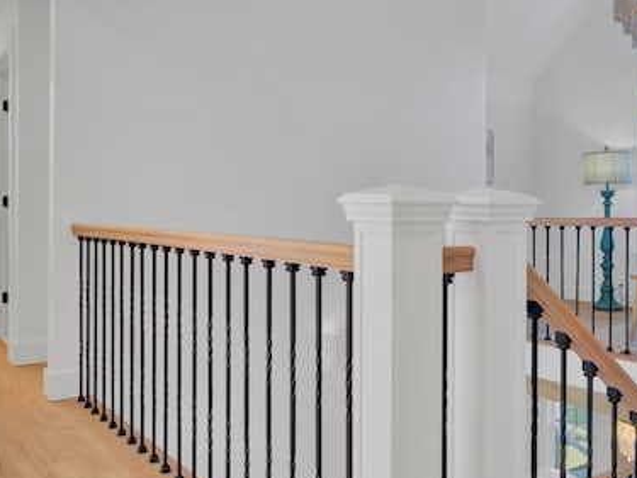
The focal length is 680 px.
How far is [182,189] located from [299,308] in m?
1.00

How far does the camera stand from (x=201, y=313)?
3916 mm

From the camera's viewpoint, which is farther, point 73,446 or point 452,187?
point 452,187

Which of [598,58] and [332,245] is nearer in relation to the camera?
[332,245]

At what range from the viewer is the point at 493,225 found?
1.44 metres

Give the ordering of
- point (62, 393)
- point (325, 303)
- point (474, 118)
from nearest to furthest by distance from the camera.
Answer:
point (62, 393) → point (325, 303) → point (474, 118)

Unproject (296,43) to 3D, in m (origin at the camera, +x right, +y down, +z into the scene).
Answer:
(-0.13, -1.20, 4.14)

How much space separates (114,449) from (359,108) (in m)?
2.59

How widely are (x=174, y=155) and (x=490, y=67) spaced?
4.13 metres

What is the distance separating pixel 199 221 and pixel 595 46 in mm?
4866

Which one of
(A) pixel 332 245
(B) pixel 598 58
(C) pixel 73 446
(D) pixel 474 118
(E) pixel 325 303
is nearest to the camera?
(A) pixel 332 245

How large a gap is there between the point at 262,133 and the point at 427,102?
1.40 m

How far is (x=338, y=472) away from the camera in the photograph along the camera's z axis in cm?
417

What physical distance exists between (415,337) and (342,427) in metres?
3.01

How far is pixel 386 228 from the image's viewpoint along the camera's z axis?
4.32 ft

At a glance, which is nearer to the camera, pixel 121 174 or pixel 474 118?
pixel 121 174

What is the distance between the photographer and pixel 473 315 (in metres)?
1.47

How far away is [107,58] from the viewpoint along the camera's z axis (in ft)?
11.7

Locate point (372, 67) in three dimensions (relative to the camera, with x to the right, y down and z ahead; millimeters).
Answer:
(368, -1155, 4499)

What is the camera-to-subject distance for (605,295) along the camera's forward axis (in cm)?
636

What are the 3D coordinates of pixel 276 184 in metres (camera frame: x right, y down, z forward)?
(-0.25, -0.33, 4.07)

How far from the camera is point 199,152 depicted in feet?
12.5

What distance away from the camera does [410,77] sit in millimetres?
4690
